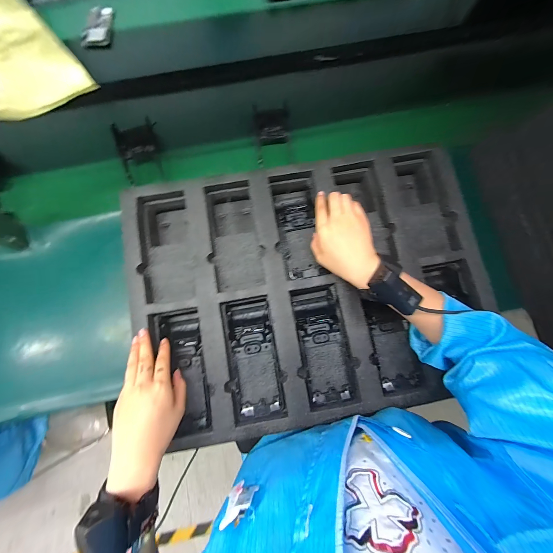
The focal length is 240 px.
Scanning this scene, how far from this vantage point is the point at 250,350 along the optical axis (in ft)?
1.309

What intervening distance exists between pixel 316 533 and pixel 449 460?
149 millimetres

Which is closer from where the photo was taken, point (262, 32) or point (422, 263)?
point (422, 263)

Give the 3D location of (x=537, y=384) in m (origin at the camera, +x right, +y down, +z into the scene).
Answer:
(0.273, 0.113, 0.255)

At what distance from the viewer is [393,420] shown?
0.318 metres

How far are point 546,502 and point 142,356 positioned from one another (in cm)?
44.6

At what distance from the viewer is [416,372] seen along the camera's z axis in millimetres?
401

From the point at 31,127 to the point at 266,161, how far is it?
0.513 metres

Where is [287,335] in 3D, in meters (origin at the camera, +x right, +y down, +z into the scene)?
(0.017, 0.094, 0.387)

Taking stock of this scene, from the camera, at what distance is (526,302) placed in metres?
0.496

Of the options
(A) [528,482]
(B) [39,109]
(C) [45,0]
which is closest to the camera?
(A) [528,482]

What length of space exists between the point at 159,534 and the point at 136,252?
1.272m

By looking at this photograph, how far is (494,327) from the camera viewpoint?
0.309 metres

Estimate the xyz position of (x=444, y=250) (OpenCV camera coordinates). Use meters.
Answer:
(0.296, -0.045, 0.428)

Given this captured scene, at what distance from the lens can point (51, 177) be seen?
547mm

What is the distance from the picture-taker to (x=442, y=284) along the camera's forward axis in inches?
18.09

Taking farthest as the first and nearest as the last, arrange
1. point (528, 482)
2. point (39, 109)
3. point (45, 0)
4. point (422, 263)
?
point (45, 0) > point (422, 263) > point (39, 109) > point (528, 482)

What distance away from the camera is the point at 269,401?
1.288ft

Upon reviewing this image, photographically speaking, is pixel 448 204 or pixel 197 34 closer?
pixel 448 204

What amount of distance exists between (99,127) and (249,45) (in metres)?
0.477

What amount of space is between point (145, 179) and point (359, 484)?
614mm

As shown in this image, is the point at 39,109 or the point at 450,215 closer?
the point at 39,109

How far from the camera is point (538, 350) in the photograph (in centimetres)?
29.0
